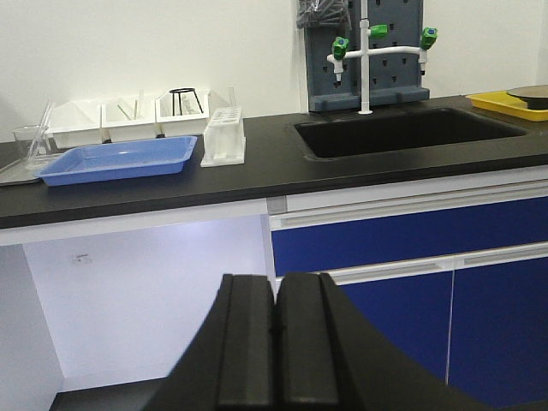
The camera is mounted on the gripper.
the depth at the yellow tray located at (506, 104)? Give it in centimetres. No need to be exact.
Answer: Looks like 119 centimetres.
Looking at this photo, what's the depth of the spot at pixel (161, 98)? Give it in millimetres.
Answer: Roughly 1308 millimetres.
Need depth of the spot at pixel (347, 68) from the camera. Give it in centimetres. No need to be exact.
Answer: That's 145 centimetres.
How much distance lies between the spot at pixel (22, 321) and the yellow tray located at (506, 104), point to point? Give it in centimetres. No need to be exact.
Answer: About 145 centimetres.
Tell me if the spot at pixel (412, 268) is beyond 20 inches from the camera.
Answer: Yes
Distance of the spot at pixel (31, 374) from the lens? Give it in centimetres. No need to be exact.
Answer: The camera is 117 centimetres from the spot at pixel (31, 374).
